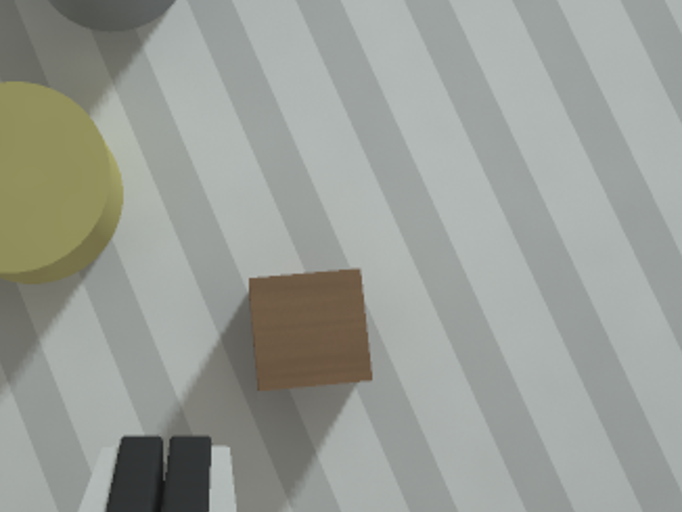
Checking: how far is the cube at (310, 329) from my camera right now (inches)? 7.9
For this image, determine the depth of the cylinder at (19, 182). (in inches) 8.0
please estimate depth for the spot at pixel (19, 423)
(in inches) 8.5
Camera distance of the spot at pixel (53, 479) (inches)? 8.5
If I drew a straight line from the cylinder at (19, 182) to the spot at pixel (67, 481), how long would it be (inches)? 3.1
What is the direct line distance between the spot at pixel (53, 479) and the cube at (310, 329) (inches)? 3.2
